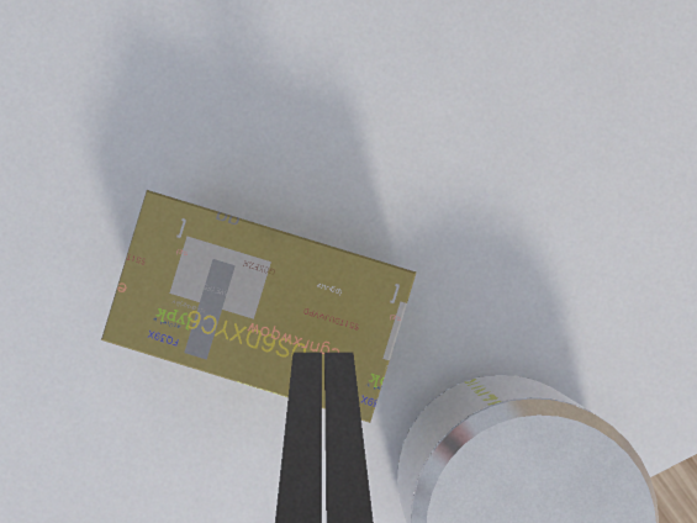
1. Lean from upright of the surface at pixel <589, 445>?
Roughly 90 deg
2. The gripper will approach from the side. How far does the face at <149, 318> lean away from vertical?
Roughly 90 deg
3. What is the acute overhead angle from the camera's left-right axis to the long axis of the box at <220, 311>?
Roughly 17 deg
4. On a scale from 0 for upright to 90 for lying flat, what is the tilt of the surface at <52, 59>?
Roughly 90 deg
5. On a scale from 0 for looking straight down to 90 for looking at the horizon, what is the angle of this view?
Roughly 4 deg
